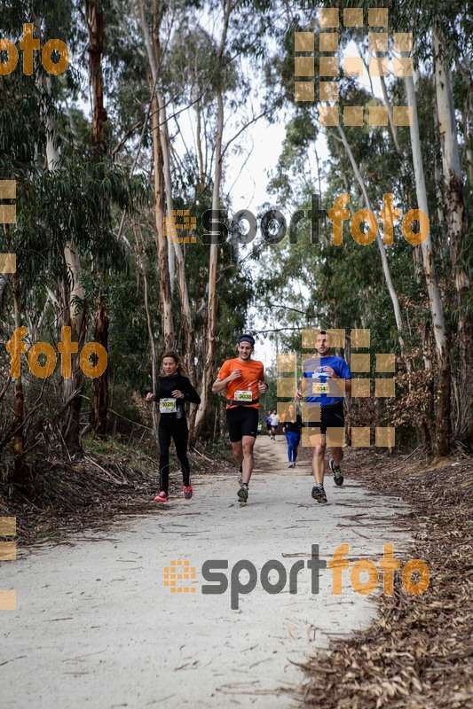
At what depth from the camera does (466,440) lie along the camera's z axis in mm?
11312

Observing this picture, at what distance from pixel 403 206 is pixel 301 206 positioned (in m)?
8.22

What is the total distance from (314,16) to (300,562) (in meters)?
15.2

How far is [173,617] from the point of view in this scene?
3387 mm

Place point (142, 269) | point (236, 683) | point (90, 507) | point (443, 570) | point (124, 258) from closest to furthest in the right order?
point (236, 683), point (443, 570), point (90, 507), point (124, 258), point (142, 269)

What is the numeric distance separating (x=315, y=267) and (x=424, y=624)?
27135 mm

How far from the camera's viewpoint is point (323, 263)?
2600cm

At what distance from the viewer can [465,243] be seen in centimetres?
1101

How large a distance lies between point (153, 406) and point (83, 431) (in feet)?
13.6

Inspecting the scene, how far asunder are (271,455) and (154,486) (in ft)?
49.5

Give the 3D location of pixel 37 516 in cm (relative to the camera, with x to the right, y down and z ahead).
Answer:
(-187, 152, 669)

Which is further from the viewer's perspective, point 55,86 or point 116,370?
point 116,370

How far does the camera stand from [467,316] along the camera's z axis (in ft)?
36.7

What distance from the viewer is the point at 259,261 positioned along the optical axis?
86.6ft

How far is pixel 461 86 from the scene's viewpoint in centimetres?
1753

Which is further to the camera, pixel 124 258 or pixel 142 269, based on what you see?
pixel 142 269

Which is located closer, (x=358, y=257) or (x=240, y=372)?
(x=240, y=372)

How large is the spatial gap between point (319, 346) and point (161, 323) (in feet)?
43.5

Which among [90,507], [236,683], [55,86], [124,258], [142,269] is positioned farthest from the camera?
[142,269]

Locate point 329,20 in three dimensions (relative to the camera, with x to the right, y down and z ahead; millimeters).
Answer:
(1947, -6983, 14883)

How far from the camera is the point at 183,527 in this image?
20.1ft

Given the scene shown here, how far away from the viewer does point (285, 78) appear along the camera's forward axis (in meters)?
19.6

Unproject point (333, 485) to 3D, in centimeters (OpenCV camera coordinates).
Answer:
(140, 189, 1027)
